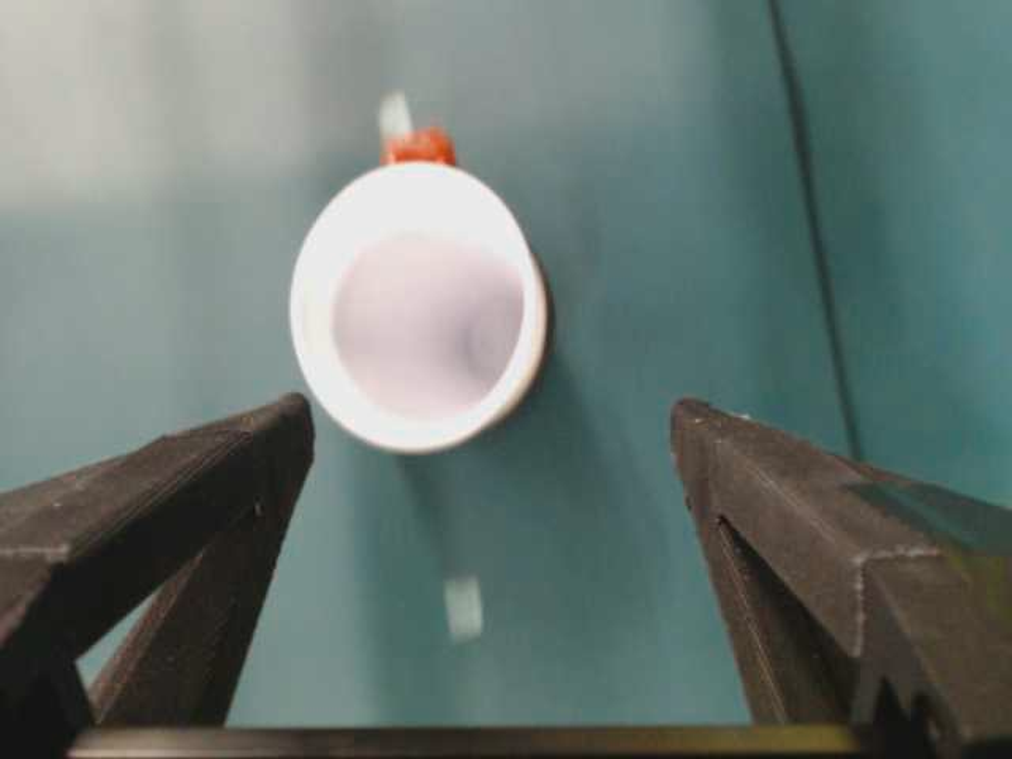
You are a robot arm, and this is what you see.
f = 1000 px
Hey, how wide's the white cup (cm)? Leave out the unit.
7.7
Camera-to-white cup range (cm)? Leave out the unit.
34.4
